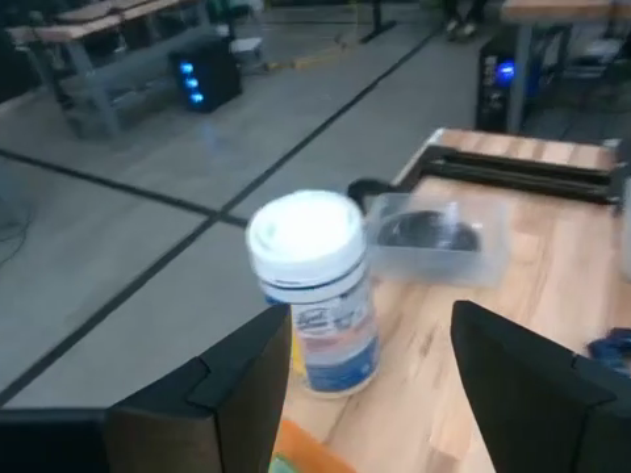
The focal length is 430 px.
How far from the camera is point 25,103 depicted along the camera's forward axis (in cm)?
454.6

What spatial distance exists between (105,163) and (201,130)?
0.78 meters

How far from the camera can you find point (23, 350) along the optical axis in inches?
74.07

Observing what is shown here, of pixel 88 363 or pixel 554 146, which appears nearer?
pixel 554 146

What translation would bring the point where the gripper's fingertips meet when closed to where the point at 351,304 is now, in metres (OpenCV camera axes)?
(0.017, 0.041, 0.275)

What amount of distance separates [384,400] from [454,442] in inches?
3.26

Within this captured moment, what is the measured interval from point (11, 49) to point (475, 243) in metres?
5.03

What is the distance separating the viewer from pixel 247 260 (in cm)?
213.2

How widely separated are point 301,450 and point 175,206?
96.52 inches

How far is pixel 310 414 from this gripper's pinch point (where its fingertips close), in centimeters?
39.6

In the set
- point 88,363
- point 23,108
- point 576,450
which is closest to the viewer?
point 576,450

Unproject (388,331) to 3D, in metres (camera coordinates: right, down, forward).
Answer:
(0.092, 0.120, 0.530)

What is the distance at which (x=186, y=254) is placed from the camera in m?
2.26

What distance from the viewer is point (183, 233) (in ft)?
7.95

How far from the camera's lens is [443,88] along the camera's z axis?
11.343 ft

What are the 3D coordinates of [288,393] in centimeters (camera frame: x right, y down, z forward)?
(-3.0, 18.0, 48.7)

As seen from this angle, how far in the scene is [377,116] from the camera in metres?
3.24

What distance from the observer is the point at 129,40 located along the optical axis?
3.70 meters

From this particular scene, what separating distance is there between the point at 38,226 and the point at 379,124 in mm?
2352

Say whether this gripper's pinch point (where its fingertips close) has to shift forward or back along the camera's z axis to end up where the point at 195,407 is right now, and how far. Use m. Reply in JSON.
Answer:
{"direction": "back", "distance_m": 0.051}

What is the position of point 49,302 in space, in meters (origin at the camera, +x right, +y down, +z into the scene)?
(-1.285, 0.322, 2.112)

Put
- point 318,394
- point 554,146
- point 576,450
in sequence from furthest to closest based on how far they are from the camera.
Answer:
point 554,146, point 318,394, point 576,450

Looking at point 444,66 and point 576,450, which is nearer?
point 576,450

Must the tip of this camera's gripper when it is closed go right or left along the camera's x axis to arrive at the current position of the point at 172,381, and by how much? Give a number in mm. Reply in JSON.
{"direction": "left", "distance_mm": 38}

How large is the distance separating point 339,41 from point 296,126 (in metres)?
2.16

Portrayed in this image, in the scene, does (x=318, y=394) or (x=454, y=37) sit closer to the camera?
(x=318, y=394)

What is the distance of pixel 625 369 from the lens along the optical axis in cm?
40.7
